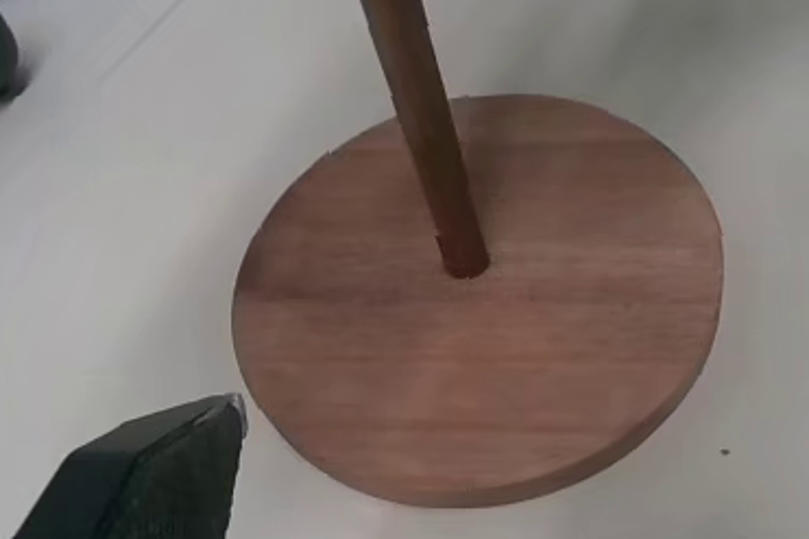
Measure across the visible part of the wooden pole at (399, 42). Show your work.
True size ≈ 1.1 cm
Edge pixels: (375, 51), (429, 33)
Size in the image = √((429 - 375)² + (51 - 33)²) = 57 px
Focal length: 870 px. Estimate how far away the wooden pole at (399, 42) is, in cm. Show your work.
Distance from the camera = focal length × true size / size in the image = 870 × 1.1 / 57 = 16.8 cm
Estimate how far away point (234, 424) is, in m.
0.100
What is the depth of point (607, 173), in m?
0.251
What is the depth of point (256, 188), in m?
0.291
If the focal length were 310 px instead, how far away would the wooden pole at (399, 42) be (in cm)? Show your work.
Distance from the camera = focal length × true size / size in the image = 310 × 1.1 / 57 = 6.0 cm
